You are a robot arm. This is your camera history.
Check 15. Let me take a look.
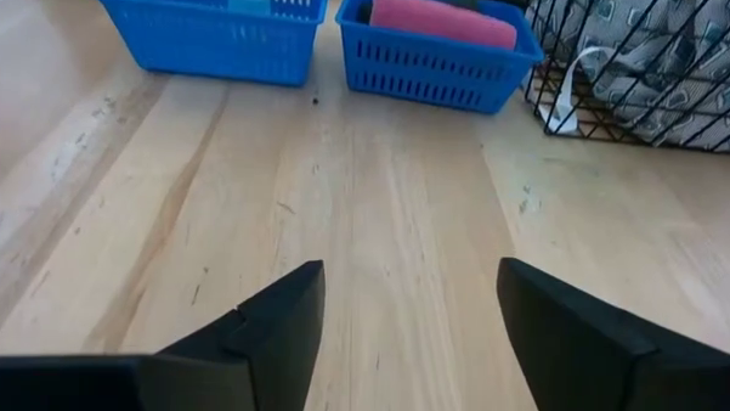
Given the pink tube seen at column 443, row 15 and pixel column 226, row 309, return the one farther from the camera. the pink tube seen at column 443, row 15
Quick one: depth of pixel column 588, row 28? 33.7 cm
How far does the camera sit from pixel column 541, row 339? 8.3 cm
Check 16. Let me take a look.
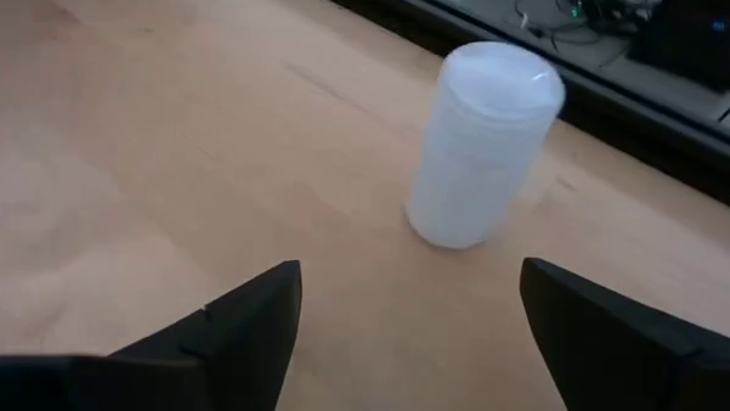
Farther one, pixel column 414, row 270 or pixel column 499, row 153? pixel column 414, row 270
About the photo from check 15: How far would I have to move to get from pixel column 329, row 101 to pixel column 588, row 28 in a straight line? 23.6 cm
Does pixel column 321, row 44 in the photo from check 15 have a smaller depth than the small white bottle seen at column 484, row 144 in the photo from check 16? no
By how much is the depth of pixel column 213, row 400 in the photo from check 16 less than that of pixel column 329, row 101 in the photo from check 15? 24.4 cm
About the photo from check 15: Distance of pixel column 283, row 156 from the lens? 25.2 cm
